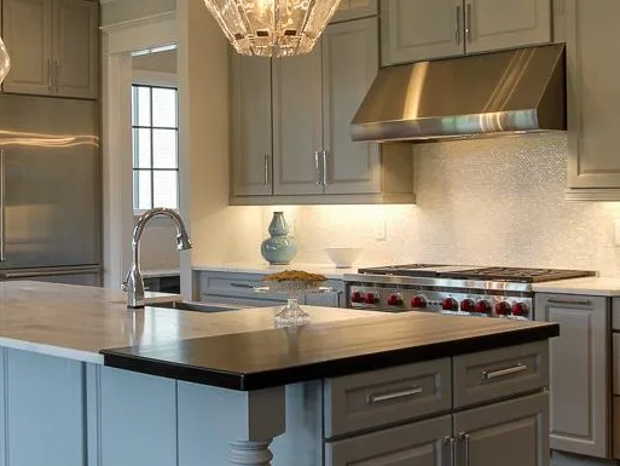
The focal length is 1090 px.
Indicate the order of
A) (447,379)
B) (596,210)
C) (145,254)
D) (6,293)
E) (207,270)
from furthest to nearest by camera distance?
(145,254)
(207,270)
(596,210)
(6,293)
(447,379)

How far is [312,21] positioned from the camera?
3039 mm

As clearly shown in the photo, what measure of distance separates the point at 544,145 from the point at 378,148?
2.76 feet

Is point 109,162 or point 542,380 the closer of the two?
point 542,380

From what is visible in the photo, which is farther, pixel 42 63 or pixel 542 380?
pixel 42 63

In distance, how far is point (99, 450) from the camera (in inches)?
128

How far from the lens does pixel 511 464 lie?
3031 millimetres

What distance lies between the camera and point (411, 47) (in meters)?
5.63

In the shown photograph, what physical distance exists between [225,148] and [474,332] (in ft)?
12.5

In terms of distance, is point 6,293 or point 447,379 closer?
point 447,379

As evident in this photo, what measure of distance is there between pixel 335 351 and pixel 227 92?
13.8ft

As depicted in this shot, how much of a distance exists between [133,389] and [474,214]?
3.07 m

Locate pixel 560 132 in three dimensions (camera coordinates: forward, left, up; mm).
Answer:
(5362, -1182, 472)

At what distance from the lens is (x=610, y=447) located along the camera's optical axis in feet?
15.4

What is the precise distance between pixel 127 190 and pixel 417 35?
2529 millimetres

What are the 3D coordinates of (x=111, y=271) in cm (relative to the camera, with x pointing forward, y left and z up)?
(727, 134, -26)

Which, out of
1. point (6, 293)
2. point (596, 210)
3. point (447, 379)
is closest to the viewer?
point (447, 379)

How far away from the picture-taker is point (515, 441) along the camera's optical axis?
9.99 ft

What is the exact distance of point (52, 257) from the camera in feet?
22.9

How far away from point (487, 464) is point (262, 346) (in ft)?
2.37

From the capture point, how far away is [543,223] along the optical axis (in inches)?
218

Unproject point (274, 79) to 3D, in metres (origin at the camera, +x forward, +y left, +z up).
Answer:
(6.32, 0.21, 0.88)

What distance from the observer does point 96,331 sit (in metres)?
3.13
